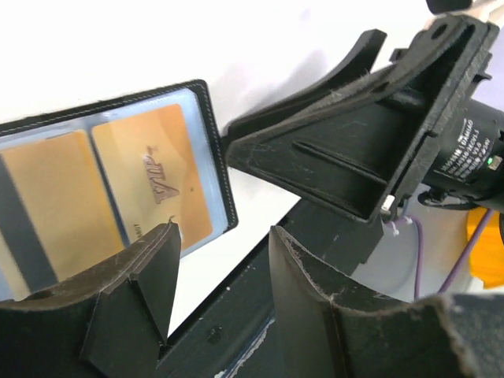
The correct sideways move for the gripper to line up with the card holder located at (31, 193) is to the left.
In the camera's frame, moving the pocketed gold card located at (142, 142) to where the card holder located at (31, 193) is takes 4.2 cm left, 2.9 cm down and 3.6 cm back.
